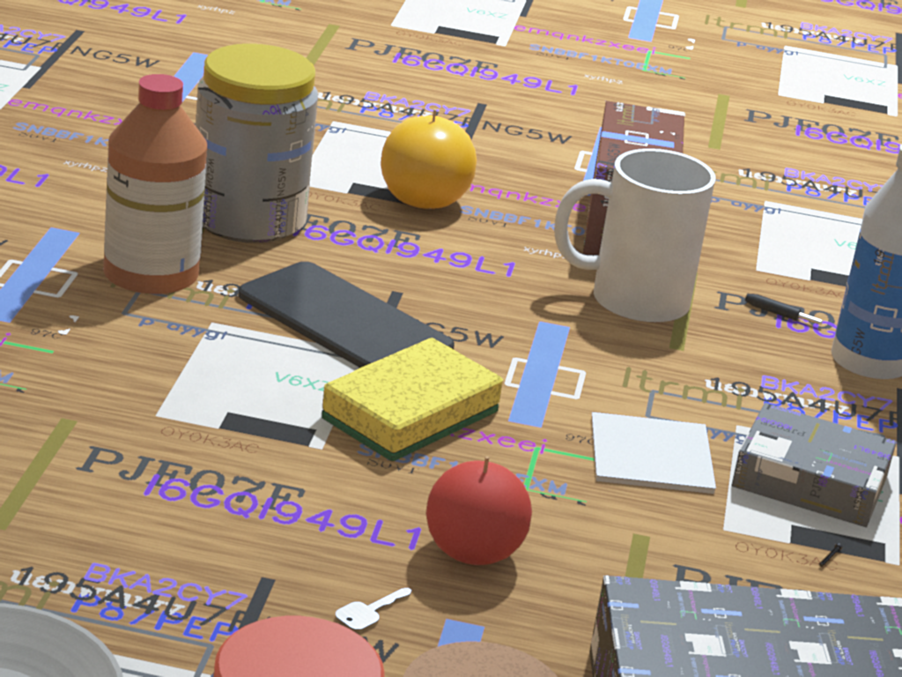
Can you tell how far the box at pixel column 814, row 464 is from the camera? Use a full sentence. The box at pixel column 814, row 464 lies at roughly 4.4ft from the camera.
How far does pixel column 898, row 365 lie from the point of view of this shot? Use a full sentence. The image puts pixel column 898, row 365 at a depth of 4.9ft.
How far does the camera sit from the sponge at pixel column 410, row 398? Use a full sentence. The image puts the sponge at pixel column 410, row 398 at a depth of 4.4ft.
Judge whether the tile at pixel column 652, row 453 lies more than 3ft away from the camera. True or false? True
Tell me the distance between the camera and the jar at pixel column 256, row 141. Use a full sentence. The camera is separated from the jar at pixel column 256, row 141 by 5.0ft.
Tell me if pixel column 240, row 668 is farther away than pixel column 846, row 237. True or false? False
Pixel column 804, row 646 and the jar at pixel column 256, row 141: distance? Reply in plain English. Straight-line distance, pixel column 804, row 646 to the jar at pixel column 256, row 141: 1.9ft.
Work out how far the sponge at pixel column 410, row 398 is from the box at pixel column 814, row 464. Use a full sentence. The segment joining the sponge at pixel column 410, row 398 and the box at pixel column 814, row 464 has a length of 0.8ft.
